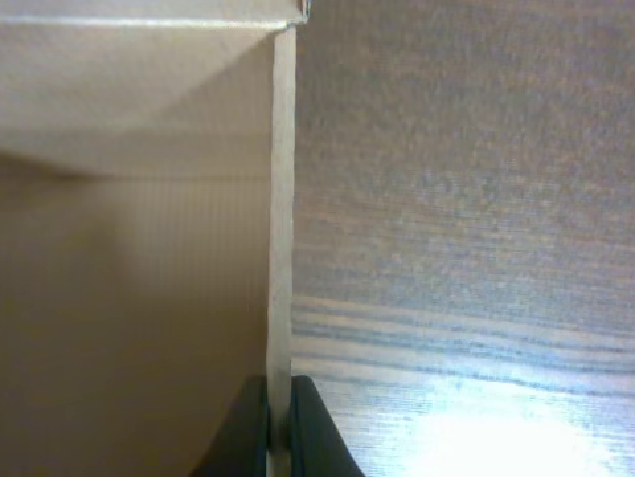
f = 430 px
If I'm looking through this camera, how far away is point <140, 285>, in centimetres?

Depth: 16.8 centimetres.

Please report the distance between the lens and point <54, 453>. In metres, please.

It's 0.175 metres away.

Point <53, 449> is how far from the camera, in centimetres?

I'd say 17.4 centimetres.

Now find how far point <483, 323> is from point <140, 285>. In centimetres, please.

About 15.1 centimetres, straight-line.

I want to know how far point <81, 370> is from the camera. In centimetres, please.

Somewhere near 16.9 centimetres.

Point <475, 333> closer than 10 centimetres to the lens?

No.

